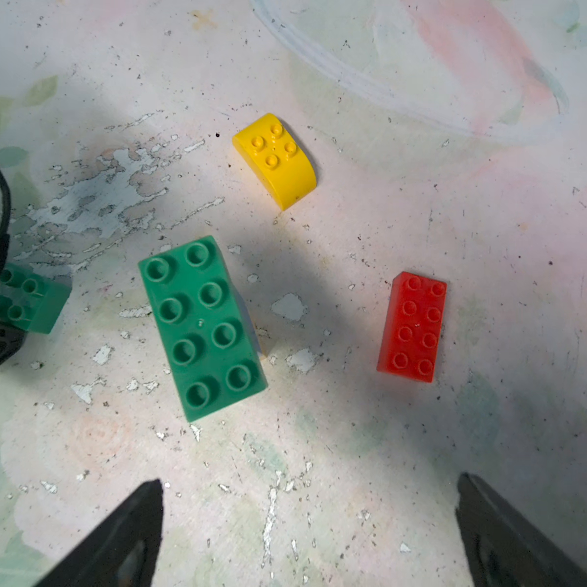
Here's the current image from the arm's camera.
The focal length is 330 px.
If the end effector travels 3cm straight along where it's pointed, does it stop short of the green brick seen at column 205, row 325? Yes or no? yes
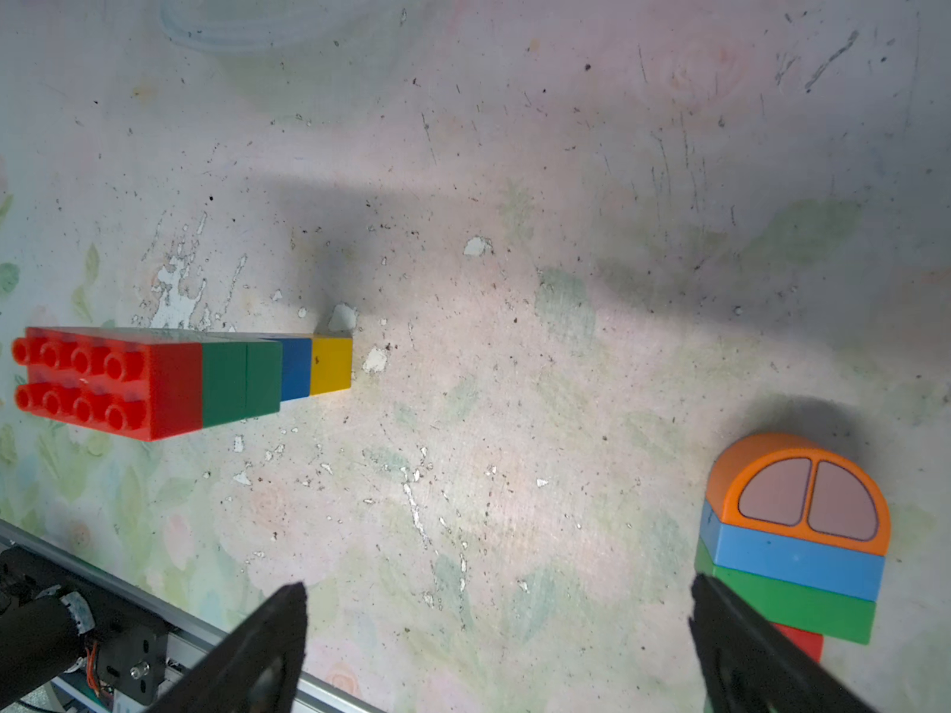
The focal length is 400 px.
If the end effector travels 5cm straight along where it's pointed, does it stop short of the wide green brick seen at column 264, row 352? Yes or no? yes
